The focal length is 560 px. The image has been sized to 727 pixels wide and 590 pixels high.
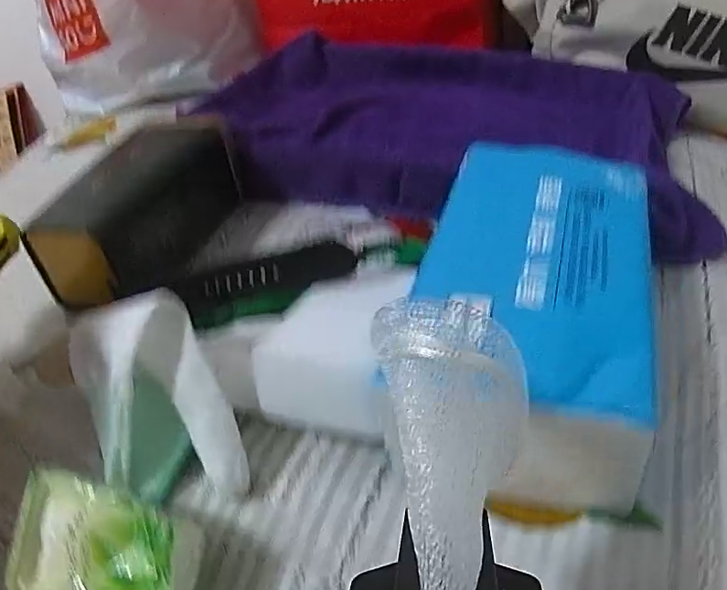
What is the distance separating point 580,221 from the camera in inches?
8.15

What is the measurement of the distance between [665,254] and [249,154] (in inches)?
9.88

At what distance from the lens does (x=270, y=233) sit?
13.20 inches

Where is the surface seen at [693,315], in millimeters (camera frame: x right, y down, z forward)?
(159, 6, 239)

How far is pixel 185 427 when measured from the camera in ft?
0.694

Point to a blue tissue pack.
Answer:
(551,299)

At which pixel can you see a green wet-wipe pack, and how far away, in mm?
(103,563), 158 mm

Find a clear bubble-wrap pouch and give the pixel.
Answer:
(448, 417)

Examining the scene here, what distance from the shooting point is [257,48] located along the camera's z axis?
1.871 ft

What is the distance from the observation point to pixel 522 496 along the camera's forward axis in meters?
0.183

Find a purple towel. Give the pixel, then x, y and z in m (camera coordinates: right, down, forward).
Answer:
(433, 123), at (0.050, -0.131, 0.412)

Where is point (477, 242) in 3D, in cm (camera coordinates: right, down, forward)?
(4.2, -2.0, 20.7)

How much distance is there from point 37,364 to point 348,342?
20.2 cm

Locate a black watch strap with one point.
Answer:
(270, 279)

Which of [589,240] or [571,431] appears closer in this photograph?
[571,431]

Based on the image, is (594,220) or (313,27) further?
(313,27)

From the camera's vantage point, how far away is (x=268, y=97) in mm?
474

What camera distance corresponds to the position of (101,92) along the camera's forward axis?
21.62 inches

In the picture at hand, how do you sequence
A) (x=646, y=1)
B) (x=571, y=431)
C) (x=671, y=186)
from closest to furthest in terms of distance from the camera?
(x=571, y=431), (x=671, y=186), (x=646, y=1)

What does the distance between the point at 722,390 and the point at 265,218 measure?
0.896 feet

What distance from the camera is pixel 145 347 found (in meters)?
0.199

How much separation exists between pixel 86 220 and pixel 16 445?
118 mm
